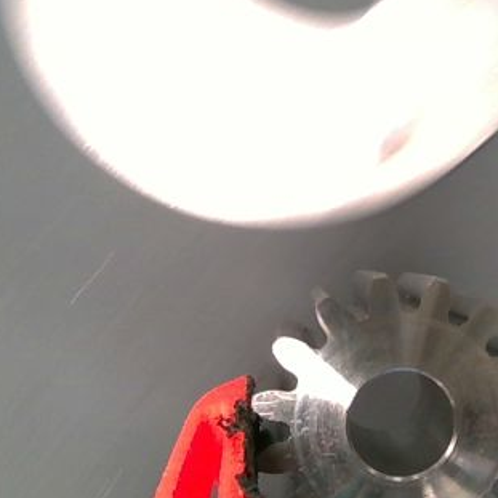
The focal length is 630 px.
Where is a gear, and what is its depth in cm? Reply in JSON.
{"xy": [383, 477], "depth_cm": 8.5}
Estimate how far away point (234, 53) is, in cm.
15.1
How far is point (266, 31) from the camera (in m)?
0.153
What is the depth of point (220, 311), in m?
0.149
